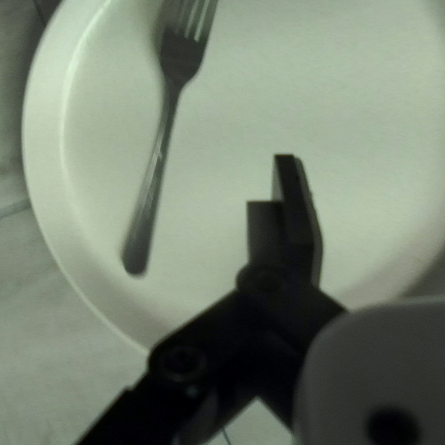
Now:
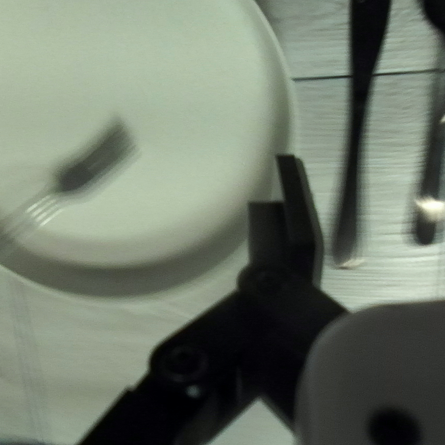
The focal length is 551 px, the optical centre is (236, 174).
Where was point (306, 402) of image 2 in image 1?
on the gripper
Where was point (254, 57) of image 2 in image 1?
[428, 28]
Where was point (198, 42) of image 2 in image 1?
[353, 31]
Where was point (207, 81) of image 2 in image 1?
[375, 75]
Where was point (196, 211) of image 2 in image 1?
[395, 238]
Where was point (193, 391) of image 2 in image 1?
on the gripper
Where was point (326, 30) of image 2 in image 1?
out of view
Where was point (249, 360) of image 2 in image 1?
on the gripper
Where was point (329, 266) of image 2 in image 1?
out of view
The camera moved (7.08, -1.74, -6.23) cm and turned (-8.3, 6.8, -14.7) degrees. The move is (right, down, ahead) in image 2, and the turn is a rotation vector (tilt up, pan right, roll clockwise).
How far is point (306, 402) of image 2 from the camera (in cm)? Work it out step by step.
Match in image 1: it moves with the camera, so can't triangulate
Depth by eye ≈ 7.6 cm
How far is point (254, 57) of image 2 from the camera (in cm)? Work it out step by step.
Match in image 1: (428, 28)
Lens distortion: small
Corrected for the turn = (428, 28) rotated by (8.3, -6.8, 14.7) degrees = (405, -6)
Shift in x = 405 - 254 = 151 px
Pixels from centre = 405 - 236 = 169 px
Depth = (focal length * move right - pixels from centre * move ahead) / shift = (551 * 7.08 - 169 * (-6.23)) / 151 = (3901.08 - (-1052.87)) / 151 = 4953.95 / 151 = 32.8 cm
